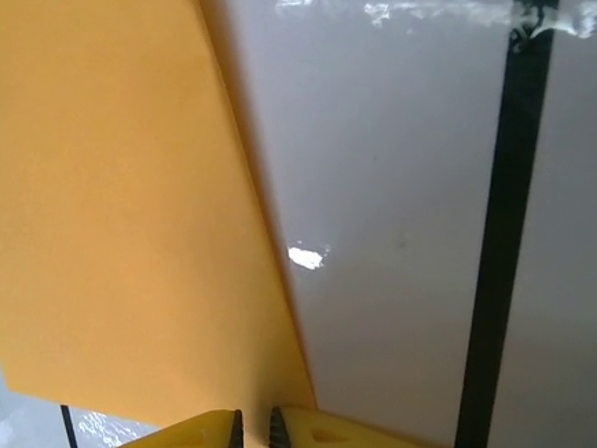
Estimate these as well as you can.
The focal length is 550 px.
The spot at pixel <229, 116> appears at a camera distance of 7.7 cm.
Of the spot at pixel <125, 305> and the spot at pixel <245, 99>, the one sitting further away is the spot at pixel <125, 305>.
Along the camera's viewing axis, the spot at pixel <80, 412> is 13.7 cm out.
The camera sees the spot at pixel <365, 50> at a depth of 6.3 cm.
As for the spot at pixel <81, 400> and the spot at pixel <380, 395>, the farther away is the spot at pixel <81, 400>.
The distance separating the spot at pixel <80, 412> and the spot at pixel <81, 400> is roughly 0.7 cm.
